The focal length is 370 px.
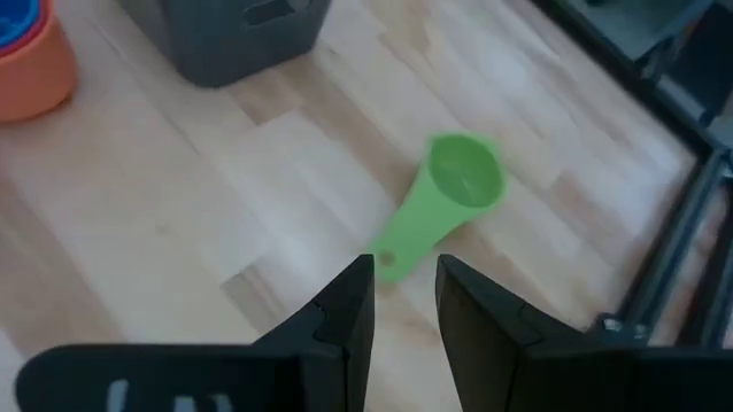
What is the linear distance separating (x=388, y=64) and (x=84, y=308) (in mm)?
291

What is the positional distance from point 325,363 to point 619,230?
385 mm

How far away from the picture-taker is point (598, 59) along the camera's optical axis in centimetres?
45.5

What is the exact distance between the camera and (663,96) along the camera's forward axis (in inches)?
16.86

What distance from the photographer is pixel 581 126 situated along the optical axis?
39.5cm

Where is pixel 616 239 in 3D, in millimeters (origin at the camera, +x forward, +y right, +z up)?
(340, 232, -31)

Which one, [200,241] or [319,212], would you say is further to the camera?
[319,212]

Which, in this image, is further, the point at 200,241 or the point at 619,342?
the point at 619,342

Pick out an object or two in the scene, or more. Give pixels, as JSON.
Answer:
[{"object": "green cup", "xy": [453, 188]}]

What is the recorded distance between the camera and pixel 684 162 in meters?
0.421

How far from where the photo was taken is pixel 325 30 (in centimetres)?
33.5

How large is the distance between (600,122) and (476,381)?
432 mm

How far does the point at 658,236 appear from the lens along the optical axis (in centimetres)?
34.8

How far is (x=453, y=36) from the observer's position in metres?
0.390

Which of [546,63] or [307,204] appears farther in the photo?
[546,63]

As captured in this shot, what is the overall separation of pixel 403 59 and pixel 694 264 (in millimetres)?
340

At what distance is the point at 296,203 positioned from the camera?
26.0 centimetres

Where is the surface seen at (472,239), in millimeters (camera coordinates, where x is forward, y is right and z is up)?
(293, 84, -26)
